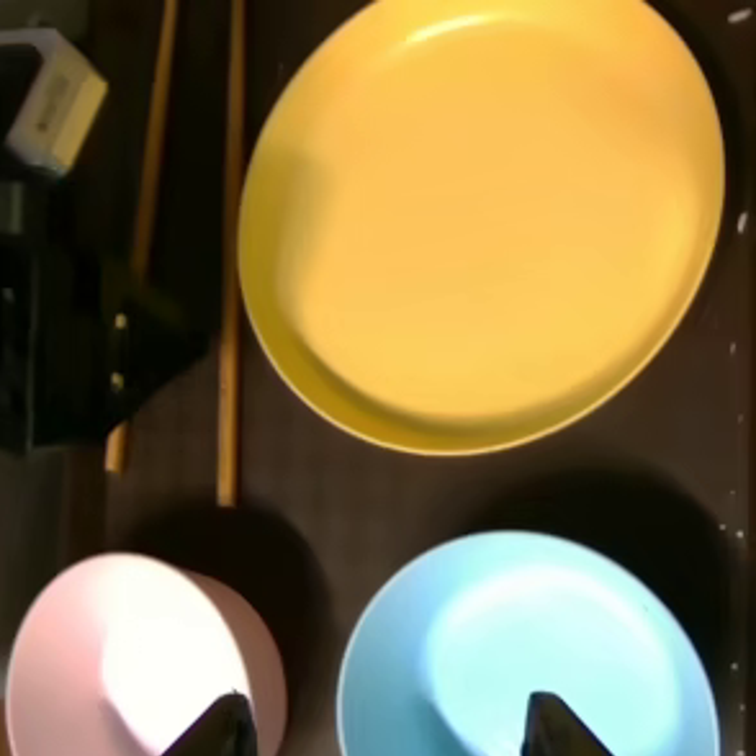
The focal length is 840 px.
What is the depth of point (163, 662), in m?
0.363
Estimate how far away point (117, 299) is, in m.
0.292
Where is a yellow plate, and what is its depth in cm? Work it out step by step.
Pixel: (484, 181)
Edge pixels: (240, 227), (716, 227)
Size in pixels = 716 - 240 = 476 px
Actual size ≈ 18.3 cm
Depth = focal length * actual size / size in pixels = 840 * 18.3 / 476 = 32.3 cm
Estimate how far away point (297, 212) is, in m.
0.349
